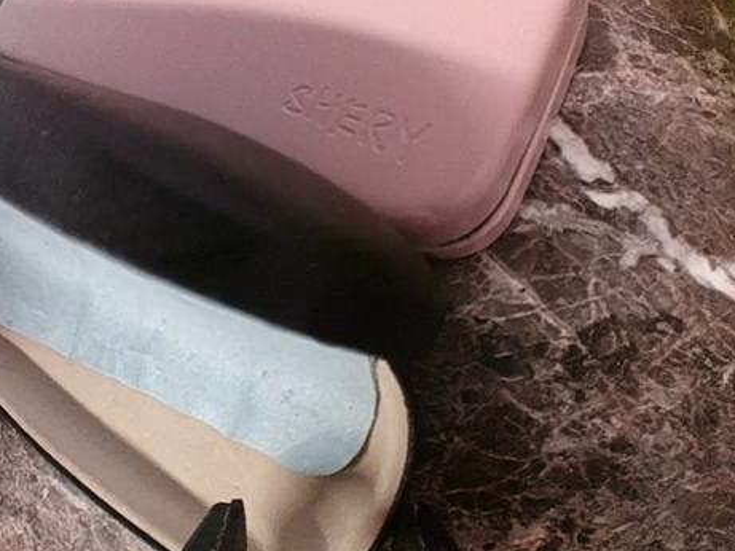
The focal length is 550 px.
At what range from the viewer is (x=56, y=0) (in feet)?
0.39

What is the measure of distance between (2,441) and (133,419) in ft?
0.23

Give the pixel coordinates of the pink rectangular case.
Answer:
[298,43]

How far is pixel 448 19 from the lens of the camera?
3.16 inches

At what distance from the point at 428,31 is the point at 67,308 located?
11.0cm

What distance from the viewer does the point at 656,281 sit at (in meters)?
0.09

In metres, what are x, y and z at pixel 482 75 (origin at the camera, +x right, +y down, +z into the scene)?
(0.018, -0.030, 0.078)

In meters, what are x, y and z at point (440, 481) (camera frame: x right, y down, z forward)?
(0.015, 0.040, 0.102)

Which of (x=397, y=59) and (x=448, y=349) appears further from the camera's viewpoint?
(x=448, y=349)

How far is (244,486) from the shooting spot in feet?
0.35

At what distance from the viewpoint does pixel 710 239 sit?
9.1 cm

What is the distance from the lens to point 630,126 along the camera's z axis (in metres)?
0.10

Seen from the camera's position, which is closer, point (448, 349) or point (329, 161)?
point (329, 161)

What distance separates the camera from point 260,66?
3.55 inches

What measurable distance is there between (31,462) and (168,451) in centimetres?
6.5

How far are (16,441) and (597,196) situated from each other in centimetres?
17.3

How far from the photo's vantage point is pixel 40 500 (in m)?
0.14
